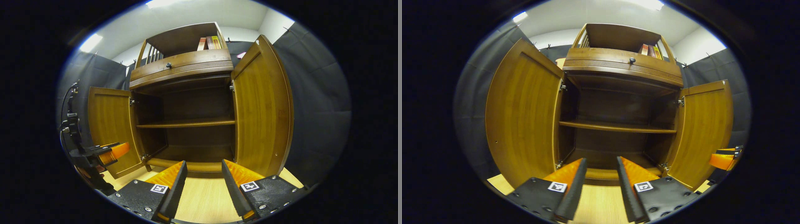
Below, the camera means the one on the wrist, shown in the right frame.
1. What is the Euclidean distance between the dark knob at (632, 60) and the brown wooden shoe cabinet at (616, 106)? Tell me briefly.
About 42 centimetres, straight-line.
2. Need depth of the spot at (537, 103) from the camera. Tell me briefly.
I'd say 24 centimetres.
3. How much distance lies between the spot at (583, 140) and the spot at (628, 145), point to point? Tell me briefly.
36 centimetres or so.
4. Distance from camera to the spot at (583, 140): does it exceed 40 centimetres? (yes/no)
Yes
5. From where the camera stands, is the brown wooden shoe cabinet at (616, 106) or the spot at (633, 58) closer? Tell me briefly.
Closer: the spot at (633, 58)
6. Let me know the depth of the dark knob at (632, 60). Tell me briefly.
It's about 35 centimetres away.
